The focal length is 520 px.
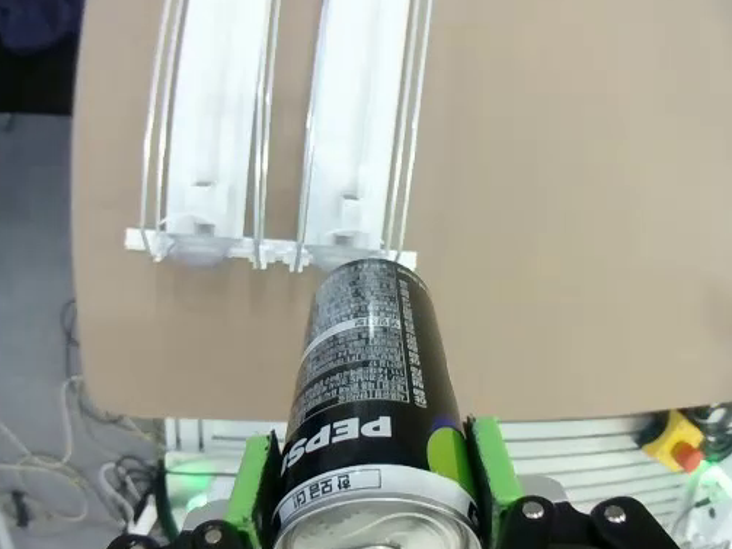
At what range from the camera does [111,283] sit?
1.399ft

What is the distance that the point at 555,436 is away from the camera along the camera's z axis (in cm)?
69.0

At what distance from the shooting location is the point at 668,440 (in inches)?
26.10

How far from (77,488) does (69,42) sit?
134.3 cm

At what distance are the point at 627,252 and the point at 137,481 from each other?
152.6 centimetres

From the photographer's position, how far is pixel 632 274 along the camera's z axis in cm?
49.4

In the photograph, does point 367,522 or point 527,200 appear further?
point 527,200

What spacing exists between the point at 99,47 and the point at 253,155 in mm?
168

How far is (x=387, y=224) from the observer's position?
0.448 m

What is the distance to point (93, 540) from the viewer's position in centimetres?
147.9

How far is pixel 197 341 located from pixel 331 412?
347 millimetres

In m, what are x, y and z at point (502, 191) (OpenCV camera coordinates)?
(0.122, -0.075, 0.455)

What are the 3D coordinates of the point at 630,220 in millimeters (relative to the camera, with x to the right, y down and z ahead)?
(264, -57, 480)

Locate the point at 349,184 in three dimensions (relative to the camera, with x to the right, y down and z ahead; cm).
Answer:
(-1.3, -7.5, 43.0)

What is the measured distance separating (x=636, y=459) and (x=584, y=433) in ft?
0.436

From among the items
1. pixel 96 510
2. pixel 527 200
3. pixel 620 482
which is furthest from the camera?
pixel 96 510

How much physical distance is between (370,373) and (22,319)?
1521mm

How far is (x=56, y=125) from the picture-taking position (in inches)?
47.24

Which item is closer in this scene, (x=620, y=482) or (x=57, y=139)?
(x=620, y=482)

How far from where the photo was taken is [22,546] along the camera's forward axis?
1.451m

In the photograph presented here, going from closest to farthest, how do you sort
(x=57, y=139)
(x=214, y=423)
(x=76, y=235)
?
1. (x=76, y=235)
2. (x=214, y=423)
3. (x=57, y=139)

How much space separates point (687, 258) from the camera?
50.0cm
